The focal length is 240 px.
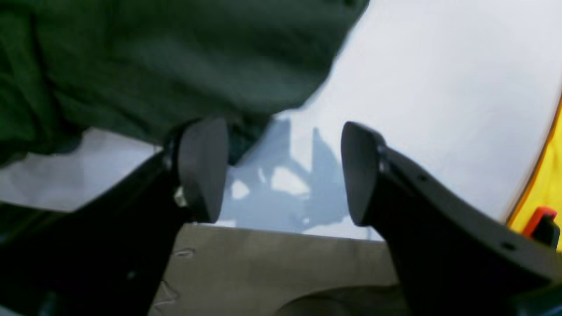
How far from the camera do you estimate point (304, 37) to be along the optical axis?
6.84 inches

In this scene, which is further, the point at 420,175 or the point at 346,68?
the point at 346,68

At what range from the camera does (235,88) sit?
182mm

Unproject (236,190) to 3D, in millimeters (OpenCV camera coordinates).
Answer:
(-40, 29, 217)

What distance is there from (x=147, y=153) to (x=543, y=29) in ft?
1.09

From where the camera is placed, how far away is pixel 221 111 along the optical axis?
0.19m

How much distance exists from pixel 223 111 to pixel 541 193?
0.31 meters

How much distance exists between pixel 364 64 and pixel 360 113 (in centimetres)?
3.8

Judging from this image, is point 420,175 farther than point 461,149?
No

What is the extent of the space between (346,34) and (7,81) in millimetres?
248

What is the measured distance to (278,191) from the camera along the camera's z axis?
0.22 meters

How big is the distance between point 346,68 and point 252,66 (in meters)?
0.07

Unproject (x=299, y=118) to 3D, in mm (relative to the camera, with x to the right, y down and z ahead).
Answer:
(15, -33, 198)

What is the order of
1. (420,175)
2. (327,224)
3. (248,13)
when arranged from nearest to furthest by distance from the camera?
(420,175) → (248,13) → (327,224)

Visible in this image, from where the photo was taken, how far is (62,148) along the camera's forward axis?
189mm

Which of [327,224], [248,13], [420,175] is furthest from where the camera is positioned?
[327,224]

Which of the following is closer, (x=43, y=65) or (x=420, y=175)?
(x=420, y=175)

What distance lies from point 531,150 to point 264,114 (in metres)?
0.25

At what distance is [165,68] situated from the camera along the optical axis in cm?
17.3

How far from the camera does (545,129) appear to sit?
0.706 feet

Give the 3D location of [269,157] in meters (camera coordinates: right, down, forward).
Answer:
(-0.011, 0.000, 0.208)

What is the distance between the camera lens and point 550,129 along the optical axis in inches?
8.49

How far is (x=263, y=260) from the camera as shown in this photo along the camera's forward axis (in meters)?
1.18
